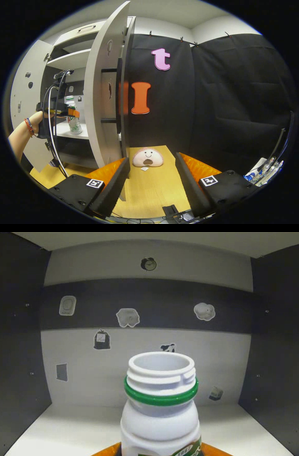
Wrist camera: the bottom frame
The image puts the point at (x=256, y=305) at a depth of 13.3 inches.
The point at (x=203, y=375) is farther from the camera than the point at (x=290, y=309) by 6.0 inches.
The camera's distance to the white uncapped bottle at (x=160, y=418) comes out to 2.8 inches.
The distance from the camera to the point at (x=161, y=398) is 2.7 inches.
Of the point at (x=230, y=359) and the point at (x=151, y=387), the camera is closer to the point at (x=151, y=387).
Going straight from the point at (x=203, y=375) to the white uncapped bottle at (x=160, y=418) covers 12.8 inches.
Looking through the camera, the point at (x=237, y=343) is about 14.4 inches away.
